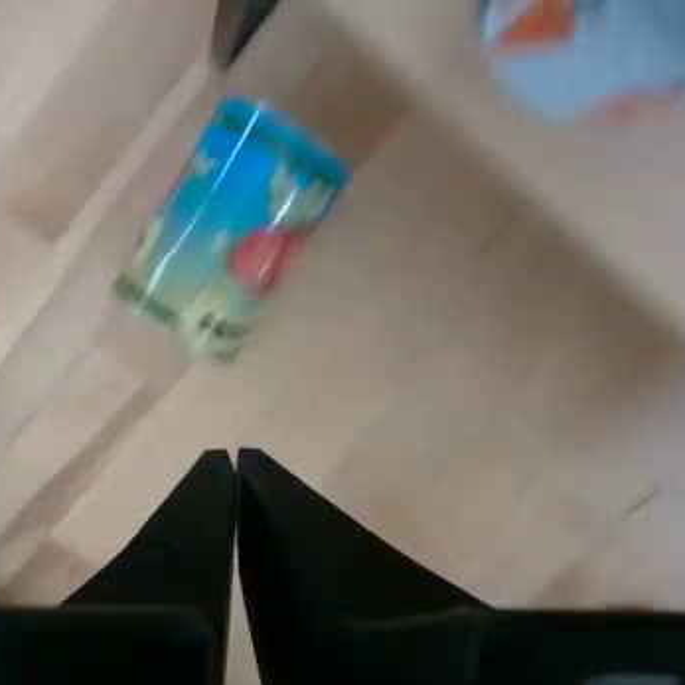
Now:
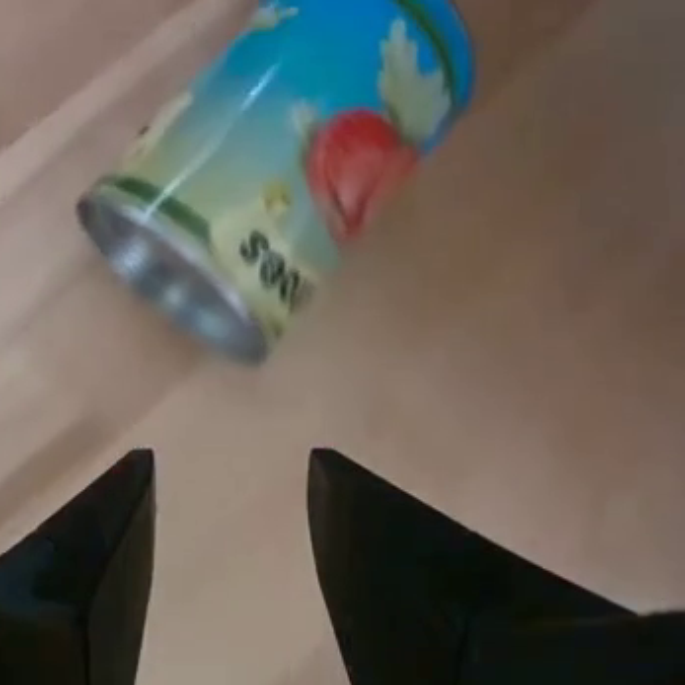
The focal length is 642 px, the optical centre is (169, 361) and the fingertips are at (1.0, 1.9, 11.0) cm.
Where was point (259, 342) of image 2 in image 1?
[227, 355]
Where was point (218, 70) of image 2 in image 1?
[172, 205]
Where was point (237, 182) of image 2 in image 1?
[189, 287]
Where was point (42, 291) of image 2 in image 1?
[107, 314]
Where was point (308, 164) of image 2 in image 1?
[231, 266]
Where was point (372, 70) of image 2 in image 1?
[263, 202]
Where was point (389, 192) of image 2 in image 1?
[294, 257]
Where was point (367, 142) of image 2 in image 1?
[266, 244]
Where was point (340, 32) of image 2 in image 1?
[240, 182]
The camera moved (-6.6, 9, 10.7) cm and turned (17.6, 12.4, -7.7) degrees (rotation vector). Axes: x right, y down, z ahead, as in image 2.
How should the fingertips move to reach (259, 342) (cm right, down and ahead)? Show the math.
In image 1: (227, 355)
Lens distortion: small
Corrected for the turn = (227, 355) rotated by (-17.6, -12.4, 7.7) degrees = (73, 557)
Parallax in y = 557 - 342 = 215 px
Pixels from centre = 557 - 361 = 196 px
Depth = (focal length * move down - pixels from centre * move ahead) / parallax = (642 * 9 - 196 * 10.7) / 215 = (5778 - 2097.2) / 215 = 3680.8 / 215 = 17.1 cm
Right of the camera = (x - centre x) * depth / focal length = (259 - 169) * 17.1 / 642 = 2.4 cm
Down from the camera = (y - centre y) * depth / focal length = (342 - 361) * 17.1 / 642 = -0.5 cm
Offset = (right, down, depth) - fingertips = (2.4, -0.5, 17.1) - (1.0, 1.9, 11.0) = (1.4, -2.4, 6.1) cm
Between the fingers? no
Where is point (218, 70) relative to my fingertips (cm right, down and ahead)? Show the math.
In image 1: (172, 205)
Lens distortion: small
Corrected for the turn = (172, 205) rotated by (-17.6, -12.4, 7.7) degrees = (40, 397)
Parallax in y = 397 - 70 = 327 px
Pixels from centre = 397 - 361 = 36 px
Depth = (focal length * move down - pixels from centre * move ahead) / parallax = (642 * 9 - 36 * 10.7) / 327 = (5778 - 385.2) / 327 = 5392.8 / 327 = 16.5 cm
Right of the camera = (x - centre x) * depth / focal length = (218 - 169) * 16.5 / 642 = 1.3 cm
Down from the camera = (y - centre y) * depth / focal length = (70 - 361) * 16.5 / 642 = -7.5 cm
Offset = (right, down, depth) - fingertips = (1.3, -7.5, 16.5) - (1.0, 1.9, 11.0) = (0.3, -9.4, 5.5) cm
Between the fingers? no
